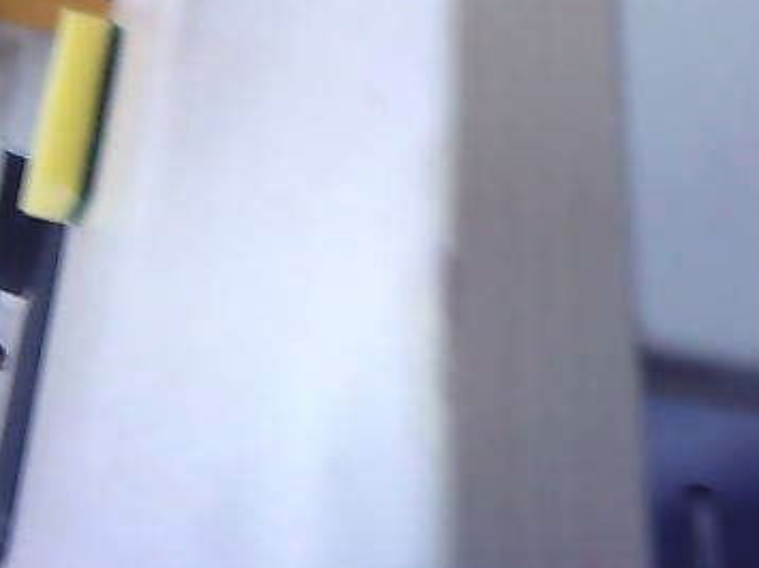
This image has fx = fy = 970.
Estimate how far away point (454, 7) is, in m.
0.11
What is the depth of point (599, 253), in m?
0.10
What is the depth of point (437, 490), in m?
0.09
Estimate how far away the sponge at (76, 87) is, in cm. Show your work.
Real size ≈ 11.2 cm
Edges: (47, 218), (93, 15)
Apparent size = √((93 - 47)² + (218 - 15)²) = 208 px
Depth = focal length × real size / apparent size = 970 × 11.2 / 208 = 52.2 cm
